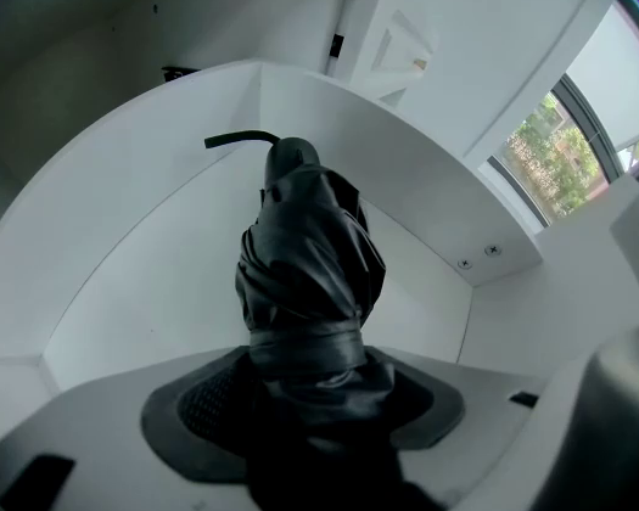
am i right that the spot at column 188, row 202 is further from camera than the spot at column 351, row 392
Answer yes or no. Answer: Yes.
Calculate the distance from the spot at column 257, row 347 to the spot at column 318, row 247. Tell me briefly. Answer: The distance is about 6.3 cm.
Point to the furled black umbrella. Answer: column 309, row 258
